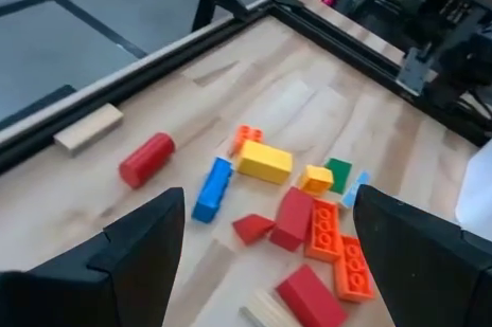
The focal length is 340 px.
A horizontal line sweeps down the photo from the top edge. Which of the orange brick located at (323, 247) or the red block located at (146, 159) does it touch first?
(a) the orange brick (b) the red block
(b) the red block
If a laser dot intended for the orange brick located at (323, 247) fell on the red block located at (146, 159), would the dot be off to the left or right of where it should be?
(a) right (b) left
(b) left
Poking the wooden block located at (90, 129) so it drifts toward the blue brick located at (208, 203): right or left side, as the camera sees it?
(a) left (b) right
(a) left
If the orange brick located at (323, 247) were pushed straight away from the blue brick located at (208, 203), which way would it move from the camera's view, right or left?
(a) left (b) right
(b) right
